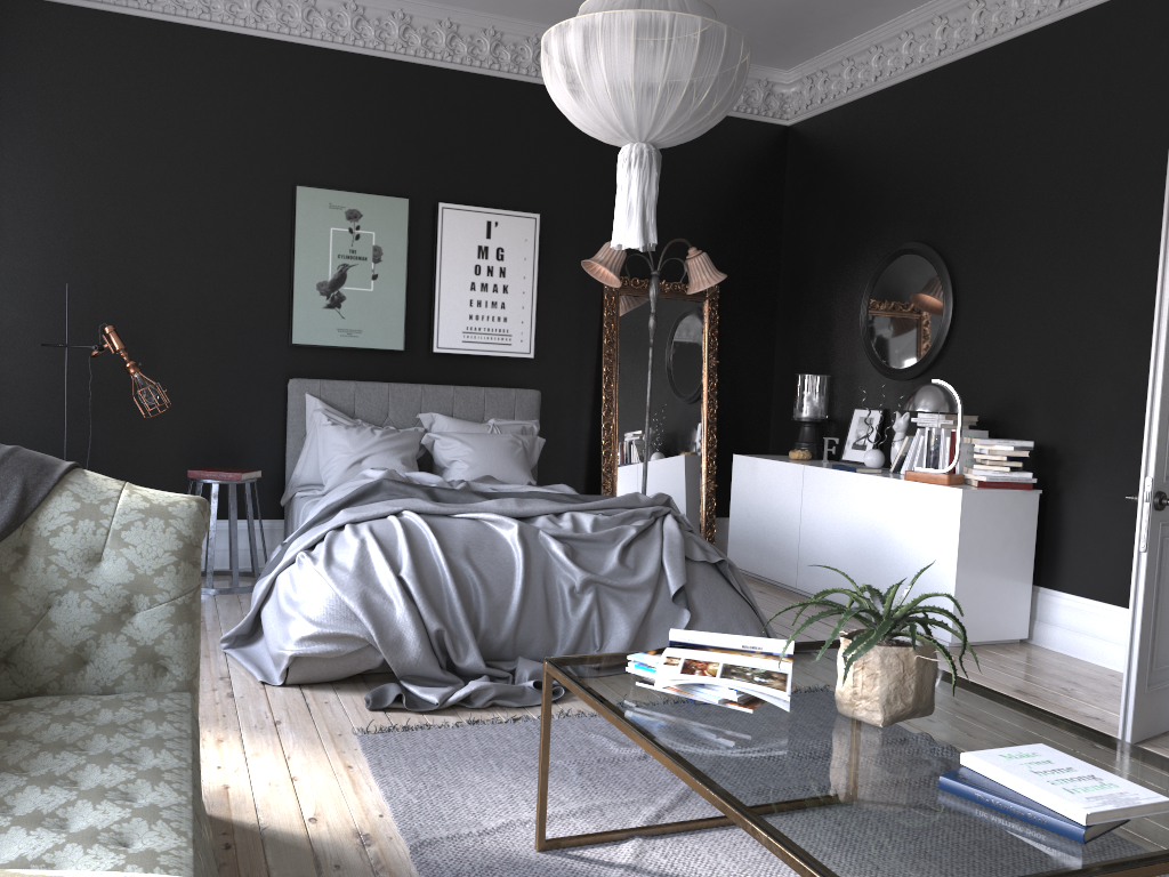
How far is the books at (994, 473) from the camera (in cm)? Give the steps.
Edge pixels: (968, 471), (1033, 477)
Real size ≈ 36.9 cm
Size in pixels = √((1033 − 968)² + (477 − 471)²) = 65 px
Focal length ≈ 1010 px
Depth = focal length × real size / size in pixels = 1010 × 36.9 / 65 = 573.4 cm
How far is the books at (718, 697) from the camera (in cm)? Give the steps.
Edge pixels: (637, 682), (788, 710)
Real size ≈ 38.5 cm
Size in pixels = √((788 − 637)² + (710 − 682)²) = 154 px
Depth = focal length × real size / size in pixels = 1010 × 38.5 / 154 = 252.5 cm
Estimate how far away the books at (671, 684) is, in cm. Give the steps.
Edge pixels: (626, 668), (734, 698)
Real size ≈ 28.5 cm
Size in pixels = √((734 − 626)² + (698 − 668)²) = 112 px
Depth = focal length × real size / size in pixels = 1010 × 28.5 / 112 = 257.0 cm
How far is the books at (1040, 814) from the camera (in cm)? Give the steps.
Edge pixels: (939, 777), (1105, 832)
Real size ≈ 33.9 cm
Size in pixels = √((1105 − 939)² + (832 − 777)²) = 175 px
Depth = focal length × real size / size in pixels = 1010 × 33.9 / 175 = 195.7 cm
